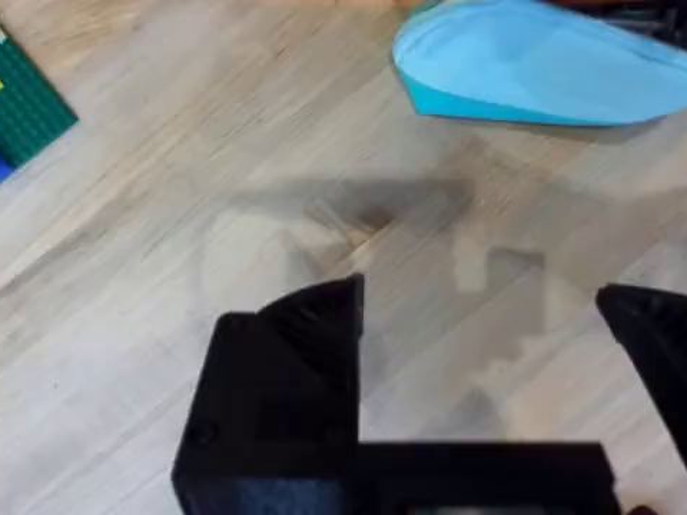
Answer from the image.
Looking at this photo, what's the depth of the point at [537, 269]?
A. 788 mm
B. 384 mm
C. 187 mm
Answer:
B. 384 mm
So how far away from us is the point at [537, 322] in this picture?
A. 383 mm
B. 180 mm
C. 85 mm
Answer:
A. 383 mm
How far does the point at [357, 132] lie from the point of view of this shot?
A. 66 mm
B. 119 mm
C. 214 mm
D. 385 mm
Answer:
D. 385 mm
